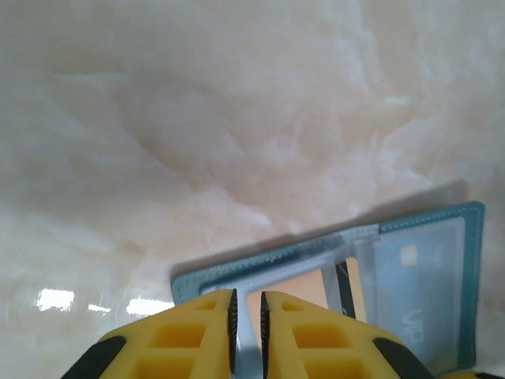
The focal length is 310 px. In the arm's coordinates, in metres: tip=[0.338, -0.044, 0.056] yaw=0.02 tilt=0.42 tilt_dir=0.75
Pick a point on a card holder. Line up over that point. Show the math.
Card holder: at (201, 283)
Spot straight below the gripper: (217, 253)
Error right in the image ≈ -0.008 m
Error up in the image ≈ -0.012 m
Image right, in the arm's axes = (cos(yaw), sin(yaw)) = (cos(0.02), sin(0.02)) = (1.000, 0.020)
Image up, in the arm's axes = (-sin(yaw), cos(yaw)) = (-0.020, 1.000)
Move = error right × image right + error up × image up = -0.008 × (1.000, 0.020) + (-0.012) × (-0.020, 1.000) = (-0.008, -0.012) m
Target = tip + move = (0.338, -0.044) + (-0.008, -0.012) = (0.330, -0.056) m
Distance to move = √((-0.008)² + (-0.012)²) = 0.014 m
Already lined up (within 0.02 m)? 0.014 < 0.02, so yes
